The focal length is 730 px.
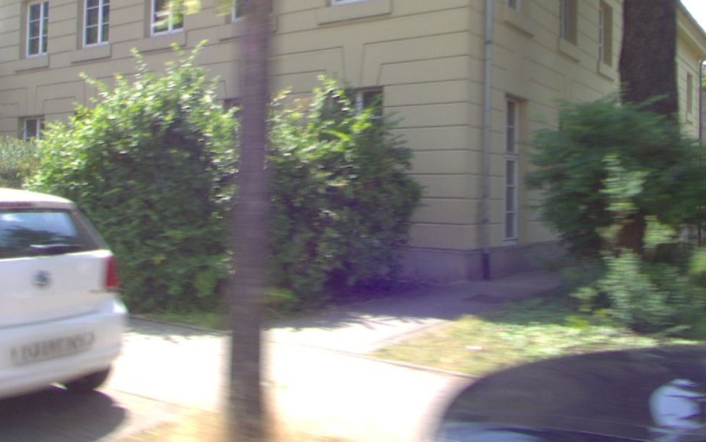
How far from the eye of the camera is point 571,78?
1734 centimetres

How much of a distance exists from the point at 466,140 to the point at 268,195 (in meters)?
9.35

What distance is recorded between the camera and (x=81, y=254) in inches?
183

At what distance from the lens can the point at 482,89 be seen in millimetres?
12872

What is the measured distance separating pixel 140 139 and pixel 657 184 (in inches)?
236

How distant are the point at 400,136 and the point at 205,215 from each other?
5.06m

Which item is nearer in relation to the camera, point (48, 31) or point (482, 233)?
point (482, 233)

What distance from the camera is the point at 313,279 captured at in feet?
30.1

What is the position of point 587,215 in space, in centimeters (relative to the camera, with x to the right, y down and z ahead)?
(313, -9, 1032)

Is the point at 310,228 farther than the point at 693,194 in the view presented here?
Yes

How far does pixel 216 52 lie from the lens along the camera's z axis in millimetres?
15463

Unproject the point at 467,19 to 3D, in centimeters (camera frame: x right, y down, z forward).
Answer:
(190, -328, 1246)

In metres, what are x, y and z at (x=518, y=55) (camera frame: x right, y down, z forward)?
(3.14, -3.07, 14.36)

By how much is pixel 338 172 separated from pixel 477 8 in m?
4.51

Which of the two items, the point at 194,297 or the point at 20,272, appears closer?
the point at 20,272

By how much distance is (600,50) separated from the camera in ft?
67.2

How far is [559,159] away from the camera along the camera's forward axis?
30.9ft

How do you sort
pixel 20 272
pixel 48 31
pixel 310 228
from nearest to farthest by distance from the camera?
pixel 20 272, pixel 310 228, pixel 48 31

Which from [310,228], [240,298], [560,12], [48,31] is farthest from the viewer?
[48,31]

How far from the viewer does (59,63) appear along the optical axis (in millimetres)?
18474

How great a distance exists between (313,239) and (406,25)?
5324 mm

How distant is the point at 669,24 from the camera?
13.5 m

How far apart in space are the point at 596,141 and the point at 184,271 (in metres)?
5.21
